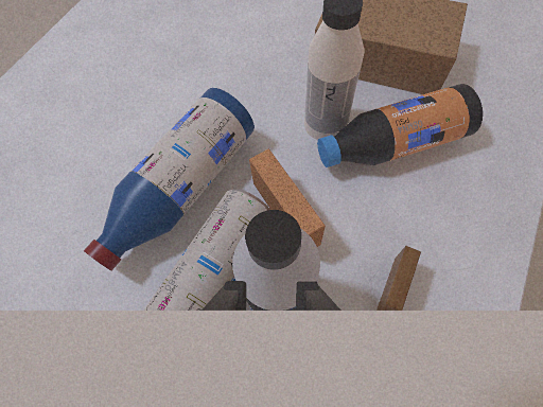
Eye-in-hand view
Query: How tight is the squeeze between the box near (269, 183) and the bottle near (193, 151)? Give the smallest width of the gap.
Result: roughly 2.7 cm
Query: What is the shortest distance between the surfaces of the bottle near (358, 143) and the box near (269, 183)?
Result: roughly 4.6 cm
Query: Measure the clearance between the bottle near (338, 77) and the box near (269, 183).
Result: roughly 6.6 cm
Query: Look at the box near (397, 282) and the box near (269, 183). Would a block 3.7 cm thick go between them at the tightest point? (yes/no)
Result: yes
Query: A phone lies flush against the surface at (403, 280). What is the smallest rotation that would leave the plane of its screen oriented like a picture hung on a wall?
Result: roughly 90 degrees
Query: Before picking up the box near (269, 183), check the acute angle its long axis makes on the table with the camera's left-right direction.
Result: roughly 59 degrees
